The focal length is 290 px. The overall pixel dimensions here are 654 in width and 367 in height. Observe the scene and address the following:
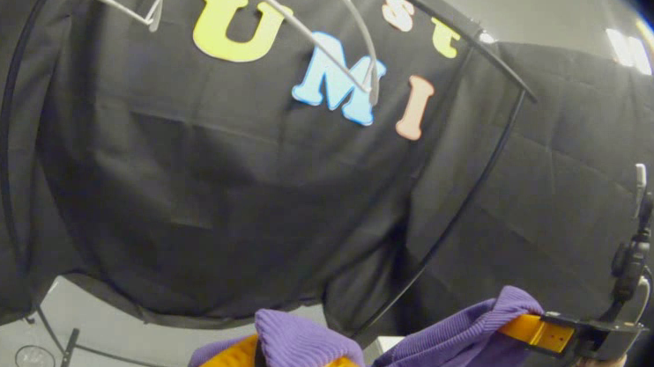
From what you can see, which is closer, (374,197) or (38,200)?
(38,200)

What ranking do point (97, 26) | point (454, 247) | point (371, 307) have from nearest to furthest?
1. point (97, 26)
2. point (454, 247)
3. point (371, 307)

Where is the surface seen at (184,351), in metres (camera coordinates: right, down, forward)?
(-0.517, 0.753, 0.801)

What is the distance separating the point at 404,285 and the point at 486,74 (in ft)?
4.255

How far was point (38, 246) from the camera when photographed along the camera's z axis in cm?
60.9

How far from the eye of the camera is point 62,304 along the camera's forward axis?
2.101 feet

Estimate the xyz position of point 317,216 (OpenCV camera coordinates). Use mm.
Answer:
(-35, 151, 1112)

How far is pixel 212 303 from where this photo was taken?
3.376ft

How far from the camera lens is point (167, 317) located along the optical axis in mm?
921

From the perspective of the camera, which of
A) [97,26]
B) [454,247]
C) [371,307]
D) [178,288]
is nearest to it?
[97,26]

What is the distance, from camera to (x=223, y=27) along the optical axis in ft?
2.565

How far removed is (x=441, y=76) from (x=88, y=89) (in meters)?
1.518

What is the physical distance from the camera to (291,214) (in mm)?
1051

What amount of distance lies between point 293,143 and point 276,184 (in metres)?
0.176

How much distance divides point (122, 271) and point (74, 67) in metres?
0.932

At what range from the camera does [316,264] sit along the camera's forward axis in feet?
4.089

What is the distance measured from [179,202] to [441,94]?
1.299 metres

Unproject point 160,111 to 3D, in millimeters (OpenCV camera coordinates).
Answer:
(-523, -275, 762)

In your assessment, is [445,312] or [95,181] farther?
[445,312]

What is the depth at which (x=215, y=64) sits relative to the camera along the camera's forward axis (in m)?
0.803

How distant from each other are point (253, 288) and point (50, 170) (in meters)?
1.010

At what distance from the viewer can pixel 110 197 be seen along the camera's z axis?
2.488ft

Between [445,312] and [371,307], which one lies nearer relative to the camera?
[445,312]
